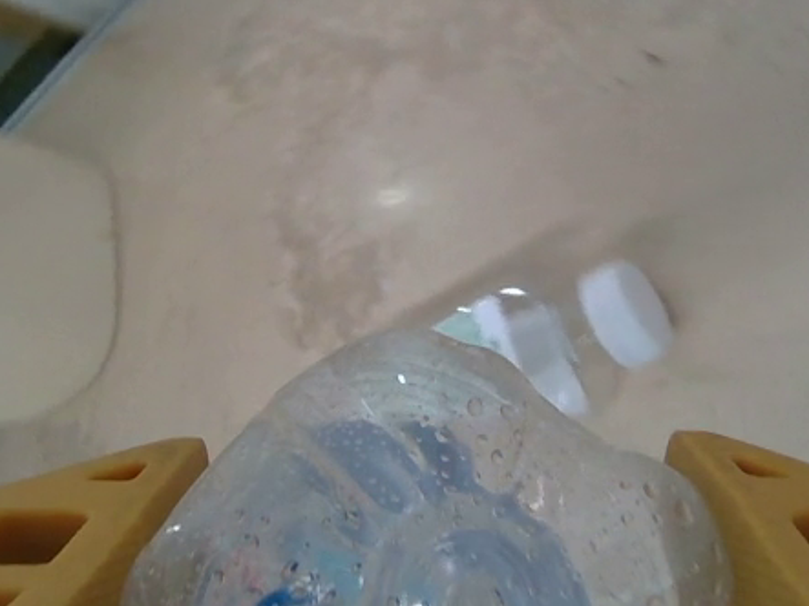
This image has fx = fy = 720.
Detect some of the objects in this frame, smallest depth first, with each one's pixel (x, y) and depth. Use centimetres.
1. small bottle white cap: [627, 316]; 26.6 cm
2. small bottle white cap: [534, 338]; 29.7 cm

